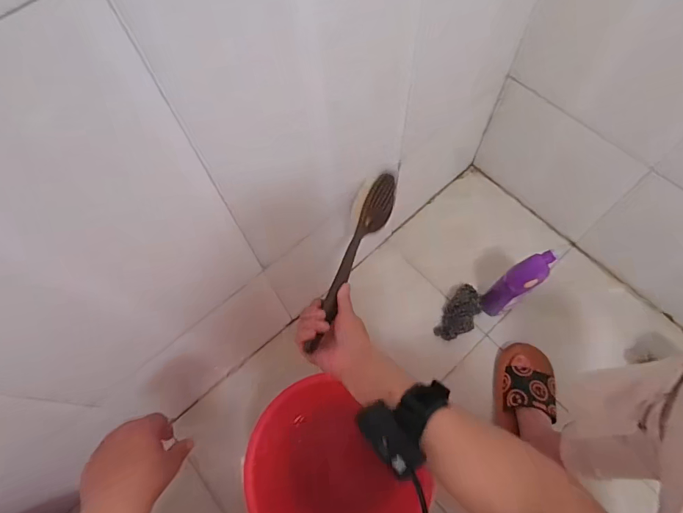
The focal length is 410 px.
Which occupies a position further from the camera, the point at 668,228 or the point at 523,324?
the point at 523,324

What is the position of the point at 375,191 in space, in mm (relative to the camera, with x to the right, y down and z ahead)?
(54, -103, 652)

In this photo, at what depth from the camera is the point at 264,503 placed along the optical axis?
577 mm

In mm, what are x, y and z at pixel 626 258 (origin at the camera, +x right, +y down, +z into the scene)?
(567, 4, 818)

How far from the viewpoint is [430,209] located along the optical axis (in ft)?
3.24

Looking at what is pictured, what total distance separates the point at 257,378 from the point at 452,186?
0.63m

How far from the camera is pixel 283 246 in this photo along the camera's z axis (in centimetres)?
64.0

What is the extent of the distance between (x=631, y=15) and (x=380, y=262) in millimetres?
602

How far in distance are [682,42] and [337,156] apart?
501 mm

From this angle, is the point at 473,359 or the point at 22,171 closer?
the point at 22,171

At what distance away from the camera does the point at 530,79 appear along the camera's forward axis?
0.77 m

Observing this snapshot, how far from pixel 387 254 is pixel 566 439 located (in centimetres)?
49.5

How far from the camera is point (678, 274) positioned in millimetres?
744

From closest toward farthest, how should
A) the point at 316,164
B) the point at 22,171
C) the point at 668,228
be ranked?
the point at 22,171 < the point at 316,164 < the point at 668,228

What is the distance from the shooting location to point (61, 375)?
1.653 feet

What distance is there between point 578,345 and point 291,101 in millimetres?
748

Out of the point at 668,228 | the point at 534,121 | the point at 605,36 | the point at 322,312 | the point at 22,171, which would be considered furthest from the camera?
the point at 534,121

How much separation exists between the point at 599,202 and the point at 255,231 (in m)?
0.68

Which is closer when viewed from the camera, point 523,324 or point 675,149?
point 675,149

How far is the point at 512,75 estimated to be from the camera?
0.79 meters

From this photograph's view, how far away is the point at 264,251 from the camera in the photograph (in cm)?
60.4

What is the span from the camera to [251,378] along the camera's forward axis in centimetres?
80.9

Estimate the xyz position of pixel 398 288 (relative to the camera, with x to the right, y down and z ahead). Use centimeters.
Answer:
(12.7, 7.1, 92.2)
